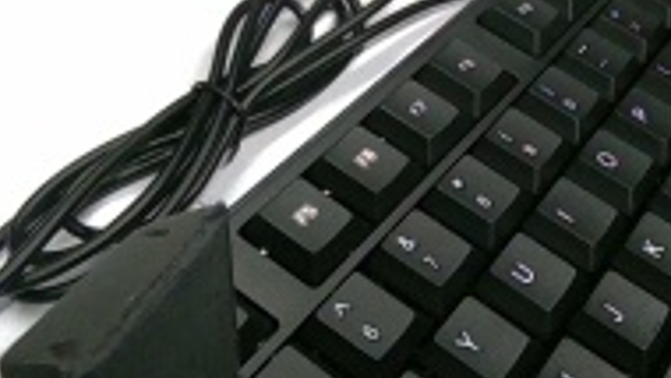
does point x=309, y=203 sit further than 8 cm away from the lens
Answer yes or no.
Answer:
yes
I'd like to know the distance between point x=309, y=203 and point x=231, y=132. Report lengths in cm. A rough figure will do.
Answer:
4 cm
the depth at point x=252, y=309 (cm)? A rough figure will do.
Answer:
14 cm
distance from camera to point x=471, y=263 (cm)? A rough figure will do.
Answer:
15 cm
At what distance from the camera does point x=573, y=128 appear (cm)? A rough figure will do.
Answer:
17 cm
